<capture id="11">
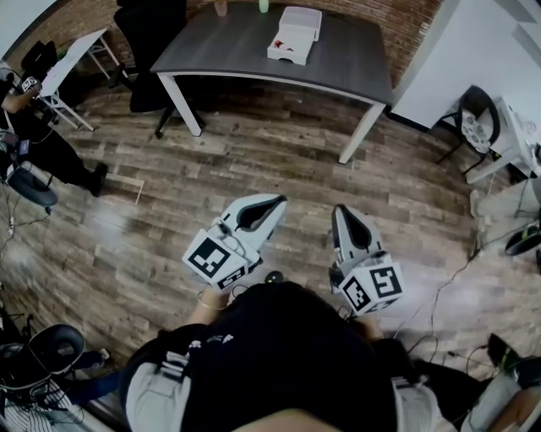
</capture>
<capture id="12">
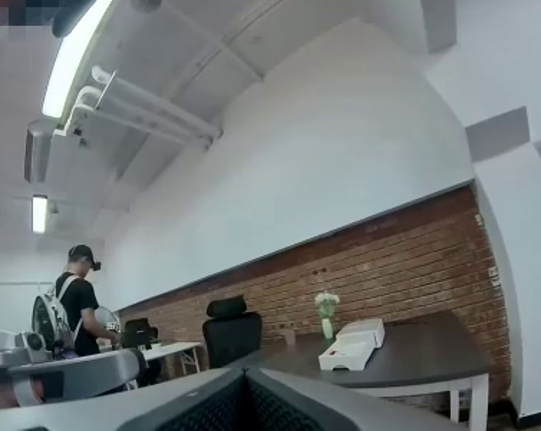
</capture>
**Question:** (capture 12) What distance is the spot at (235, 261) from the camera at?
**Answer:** ~1.86 metres

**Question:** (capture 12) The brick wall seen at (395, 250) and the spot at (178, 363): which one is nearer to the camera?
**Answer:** the brick wall seen at (395, 250)

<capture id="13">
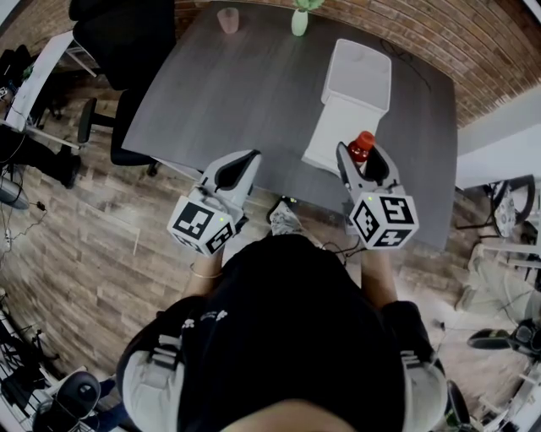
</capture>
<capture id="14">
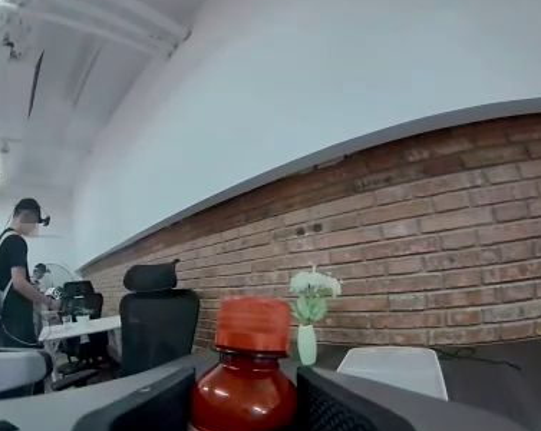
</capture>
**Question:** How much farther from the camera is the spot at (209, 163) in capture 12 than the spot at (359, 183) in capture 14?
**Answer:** 1.57 metres

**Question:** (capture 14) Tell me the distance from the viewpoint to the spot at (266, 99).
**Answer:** ~0.89 metres

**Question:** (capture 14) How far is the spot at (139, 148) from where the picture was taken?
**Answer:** ~1.58 metres

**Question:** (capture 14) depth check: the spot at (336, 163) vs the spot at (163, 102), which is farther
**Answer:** the spot at (163, 102)

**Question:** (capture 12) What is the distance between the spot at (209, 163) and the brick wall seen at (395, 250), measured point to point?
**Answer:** ~1.96 metres

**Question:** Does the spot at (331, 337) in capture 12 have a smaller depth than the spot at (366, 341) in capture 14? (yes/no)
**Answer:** no

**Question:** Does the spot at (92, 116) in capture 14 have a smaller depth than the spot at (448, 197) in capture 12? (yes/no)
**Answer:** no

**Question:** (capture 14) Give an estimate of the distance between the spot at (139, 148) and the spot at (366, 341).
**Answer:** ~1.95 metres

